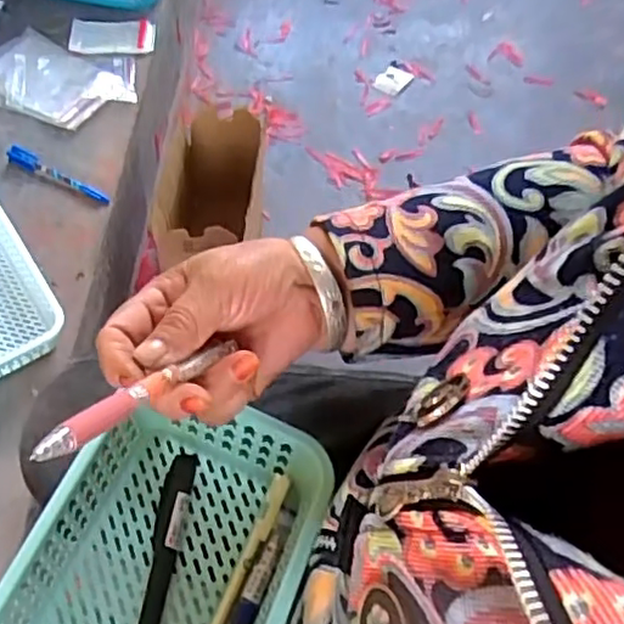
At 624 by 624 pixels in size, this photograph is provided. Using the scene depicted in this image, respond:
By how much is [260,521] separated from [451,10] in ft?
4.212

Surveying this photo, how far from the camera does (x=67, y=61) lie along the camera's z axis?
969 mm

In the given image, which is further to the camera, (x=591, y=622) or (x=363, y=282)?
(x=363, y=282)

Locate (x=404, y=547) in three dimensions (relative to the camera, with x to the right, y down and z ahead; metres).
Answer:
(0.026, 0.069, 0.221)

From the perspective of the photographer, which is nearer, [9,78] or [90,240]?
[90,240]

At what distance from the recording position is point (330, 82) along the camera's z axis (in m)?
1.286

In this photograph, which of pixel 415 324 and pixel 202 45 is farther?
pixel 202 45

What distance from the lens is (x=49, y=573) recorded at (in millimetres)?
375

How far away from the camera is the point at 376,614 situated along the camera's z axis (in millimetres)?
229

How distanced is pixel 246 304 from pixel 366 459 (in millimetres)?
102

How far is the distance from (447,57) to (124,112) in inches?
26.59

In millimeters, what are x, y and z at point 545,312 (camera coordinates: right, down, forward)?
(79, -1, 262)

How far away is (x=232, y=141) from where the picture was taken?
99.6 centimetres

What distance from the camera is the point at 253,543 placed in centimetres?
39.8

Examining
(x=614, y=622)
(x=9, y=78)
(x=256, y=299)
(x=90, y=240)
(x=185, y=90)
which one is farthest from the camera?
(x=185, y=90)

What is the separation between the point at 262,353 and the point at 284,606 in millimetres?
120

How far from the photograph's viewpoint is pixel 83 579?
38.0 cm

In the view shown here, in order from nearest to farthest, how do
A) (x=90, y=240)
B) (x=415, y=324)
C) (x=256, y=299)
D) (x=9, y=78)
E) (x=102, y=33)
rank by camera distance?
1. (x=256, y=299)
2. (x=415, y=324)
3. (x=90, y=240)
4. (x=9, y=78)
5. (x=102, y=33)

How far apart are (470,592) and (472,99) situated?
1214 millimetres

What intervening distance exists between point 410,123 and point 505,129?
17.2 centimetres

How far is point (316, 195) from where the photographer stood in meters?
1.161

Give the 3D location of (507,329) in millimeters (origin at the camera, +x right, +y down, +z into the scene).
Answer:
(68, 5, 271)

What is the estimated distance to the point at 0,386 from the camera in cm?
69.4
